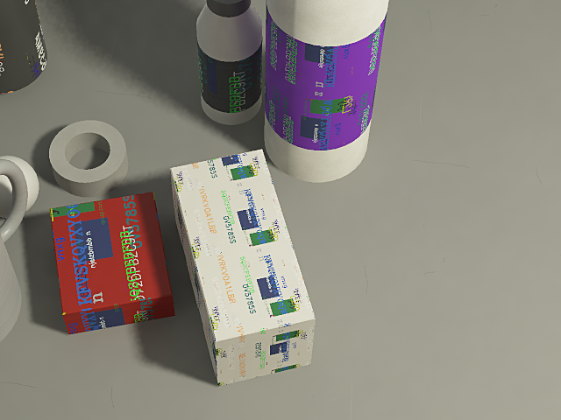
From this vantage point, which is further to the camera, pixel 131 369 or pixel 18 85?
pixel 18 85

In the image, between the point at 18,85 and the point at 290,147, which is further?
the point at 18,85

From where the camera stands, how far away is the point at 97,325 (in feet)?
2.44

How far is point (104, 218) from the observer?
29.91 inches

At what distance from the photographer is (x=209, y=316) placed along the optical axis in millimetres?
682

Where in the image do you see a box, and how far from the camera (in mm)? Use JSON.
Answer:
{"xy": [110, 262], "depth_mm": 742}

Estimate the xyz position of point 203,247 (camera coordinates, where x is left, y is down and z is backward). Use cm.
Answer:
(4.8, 2.3, -70.7)

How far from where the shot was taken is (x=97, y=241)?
0.75 m

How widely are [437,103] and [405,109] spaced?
2.6 centimetres

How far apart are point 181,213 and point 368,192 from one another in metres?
0.15

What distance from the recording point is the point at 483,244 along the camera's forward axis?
2.595ft

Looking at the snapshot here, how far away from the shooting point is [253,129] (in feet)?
2.75

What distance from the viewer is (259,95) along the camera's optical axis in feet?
2.73

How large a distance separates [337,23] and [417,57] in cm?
22.0

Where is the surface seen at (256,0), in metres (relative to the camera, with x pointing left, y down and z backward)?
(0.019, -0.167, -0.906)

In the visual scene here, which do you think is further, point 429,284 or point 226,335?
point 429,284

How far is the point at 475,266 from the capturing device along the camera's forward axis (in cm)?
78.1

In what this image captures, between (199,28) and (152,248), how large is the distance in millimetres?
154
